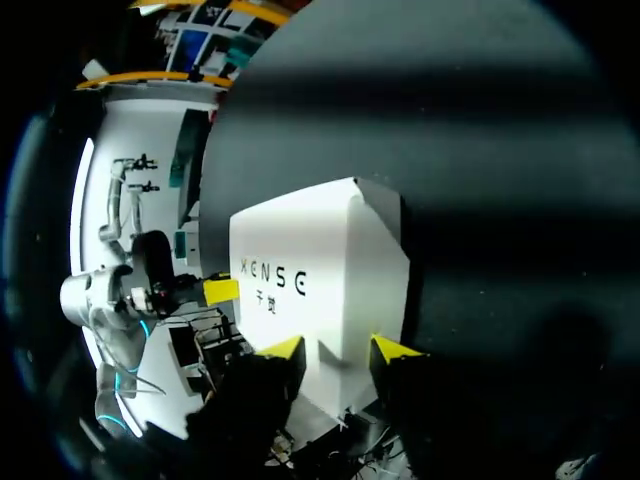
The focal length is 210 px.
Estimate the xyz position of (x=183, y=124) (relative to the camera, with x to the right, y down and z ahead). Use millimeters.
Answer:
(-947, -830, 857)

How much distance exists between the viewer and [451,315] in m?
0.105

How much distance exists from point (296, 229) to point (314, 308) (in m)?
0.049

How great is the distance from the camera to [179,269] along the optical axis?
2.360 metres

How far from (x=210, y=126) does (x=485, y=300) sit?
1575 mm

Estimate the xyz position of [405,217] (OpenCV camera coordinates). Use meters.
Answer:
(0.044, -0.024, 0.123)

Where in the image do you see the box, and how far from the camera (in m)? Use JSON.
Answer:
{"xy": [311, 241], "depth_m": 0.116}

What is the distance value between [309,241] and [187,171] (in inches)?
58.89

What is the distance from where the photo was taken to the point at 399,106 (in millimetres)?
115

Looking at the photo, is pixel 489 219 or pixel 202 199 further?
pixel 202 199

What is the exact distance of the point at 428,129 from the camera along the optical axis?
104 millimetres

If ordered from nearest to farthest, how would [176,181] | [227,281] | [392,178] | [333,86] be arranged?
[392,178], [333,86], [227,281], [176,181]

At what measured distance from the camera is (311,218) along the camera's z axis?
11.6 centimetres

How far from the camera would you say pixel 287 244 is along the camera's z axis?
0.135m

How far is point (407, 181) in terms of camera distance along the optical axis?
0.120m

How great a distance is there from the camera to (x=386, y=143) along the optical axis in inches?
5.00

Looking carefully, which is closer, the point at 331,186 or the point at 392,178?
the point at 331,186

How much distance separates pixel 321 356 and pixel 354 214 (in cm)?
8.2
